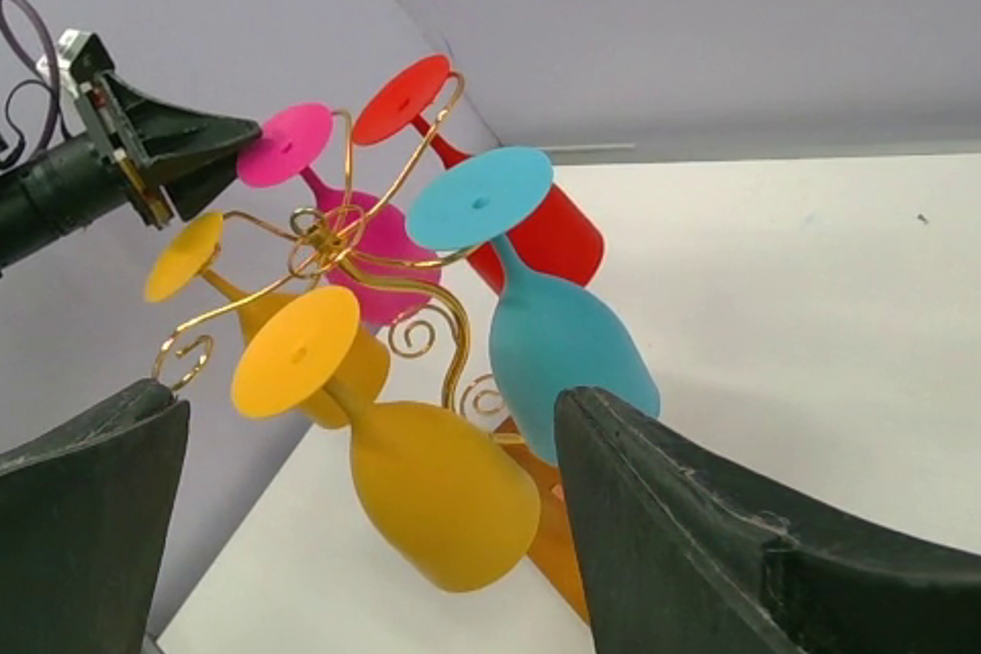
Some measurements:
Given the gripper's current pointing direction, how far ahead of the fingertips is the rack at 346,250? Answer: 0.236 m
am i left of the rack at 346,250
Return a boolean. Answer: false
